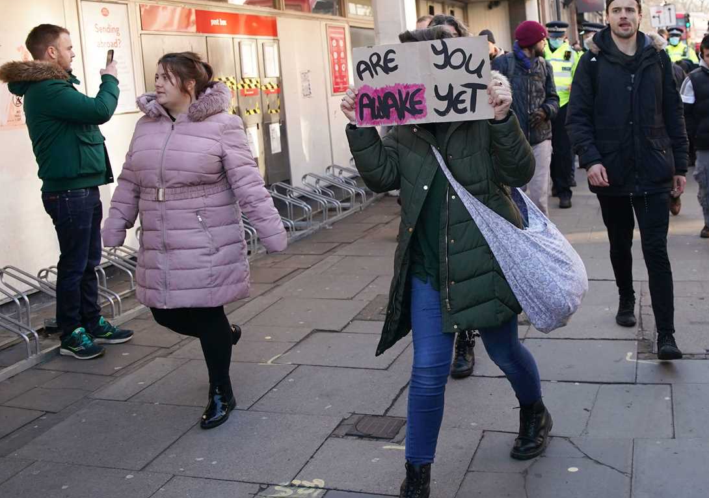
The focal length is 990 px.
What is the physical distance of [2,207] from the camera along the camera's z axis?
24.5 feet

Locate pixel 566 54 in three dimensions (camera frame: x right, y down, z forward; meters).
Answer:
(2.51, -2.29, 11.67)

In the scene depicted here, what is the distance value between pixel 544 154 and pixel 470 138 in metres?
4.75

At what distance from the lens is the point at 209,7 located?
10461 mm

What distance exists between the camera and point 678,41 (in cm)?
1885

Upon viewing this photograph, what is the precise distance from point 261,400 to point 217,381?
1.22 feet

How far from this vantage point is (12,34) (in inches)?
299

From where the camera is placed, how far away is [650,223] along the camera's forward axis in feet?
17.6

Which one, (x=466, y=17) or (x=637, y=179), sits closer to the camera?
(x=637, y=179)

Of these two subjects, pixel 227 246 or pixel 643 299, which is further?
pixel 643 299

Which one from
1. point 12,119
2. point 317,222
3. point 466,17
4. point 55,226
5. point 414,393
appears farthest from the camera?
point 466,17

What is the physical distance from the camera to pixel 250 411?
16.7 feet

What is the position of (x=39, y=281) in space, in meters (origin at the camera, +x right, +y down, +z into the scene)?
(-2.24, 0.23, 7.05)

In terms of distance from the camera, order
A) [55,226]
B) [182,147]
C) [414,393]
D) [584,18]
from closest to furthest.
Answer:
[414,393]
[182,147]
[55,226]
[584,18]

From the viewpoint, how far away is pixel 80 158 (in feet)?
20.3

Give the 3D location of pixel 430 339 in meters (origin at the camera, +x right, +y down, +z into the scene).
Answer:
(0.29, 0.34, 3.74)

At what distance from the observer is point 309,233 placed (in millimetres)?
10476

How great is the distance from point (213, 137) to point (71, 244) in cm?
192

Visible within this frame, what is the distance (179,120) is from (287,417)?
156 centimetres

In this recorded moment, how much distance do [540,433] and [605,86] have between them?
7.20ft

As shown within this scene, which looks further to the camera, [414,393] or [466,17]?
[466,17]

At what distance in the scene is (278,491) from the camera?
4104 mm

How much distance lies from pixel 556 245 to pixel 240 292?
169 cm
